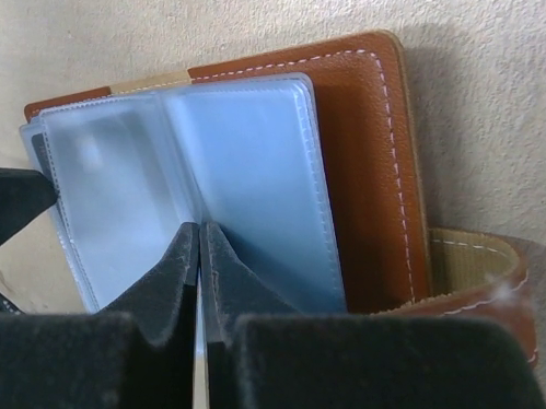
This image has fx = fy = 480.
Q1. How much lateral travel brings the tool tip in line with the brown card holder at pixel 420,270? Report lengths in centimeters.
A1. right: 4.6

